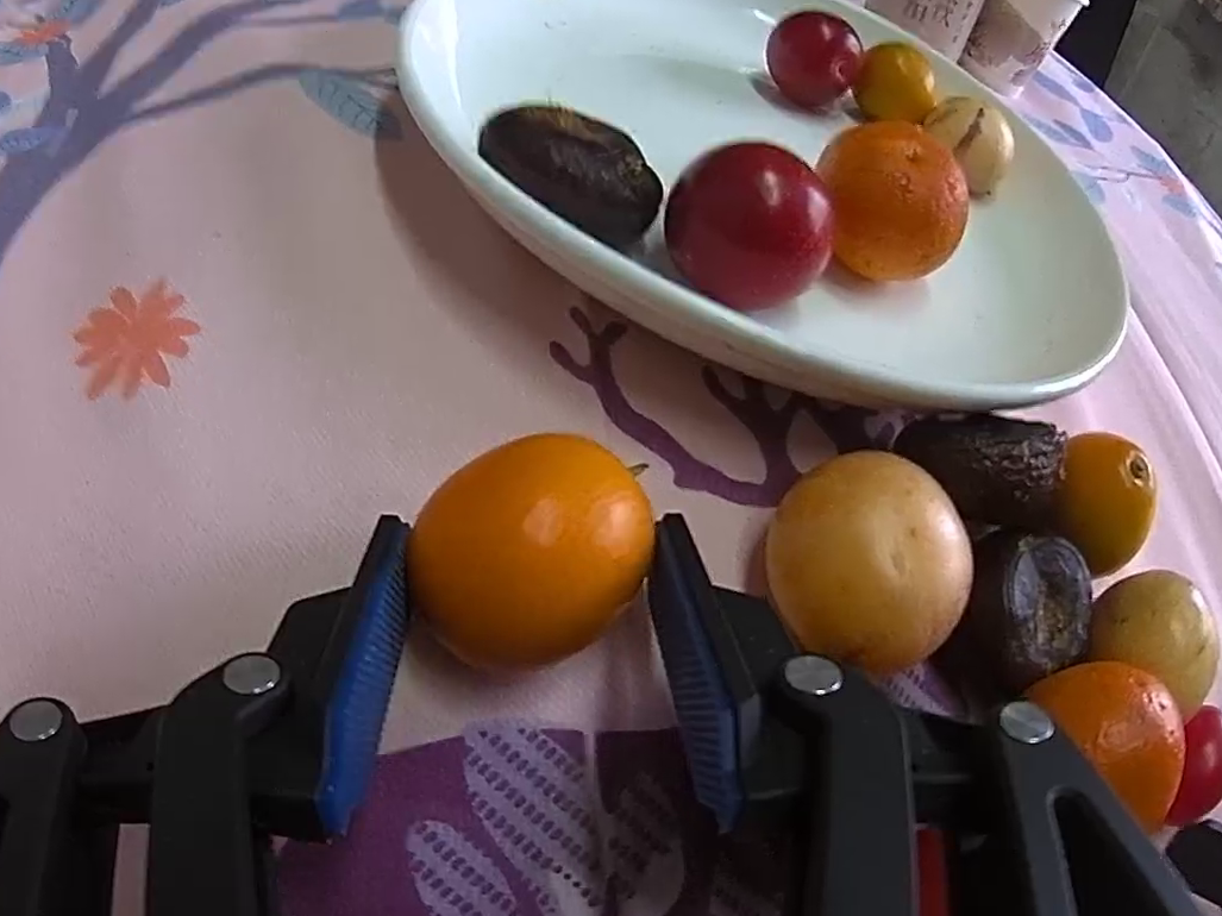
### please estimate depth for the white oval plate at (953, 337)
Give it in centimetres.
19.0 centimetres

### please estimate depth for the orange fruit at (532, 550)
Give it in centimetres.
10.4 centimetres

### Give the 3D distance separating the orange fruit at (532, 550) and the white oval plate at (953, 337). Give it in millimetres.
155 millimetres

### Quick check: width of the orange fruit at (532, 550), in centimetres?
4.1 centimetres

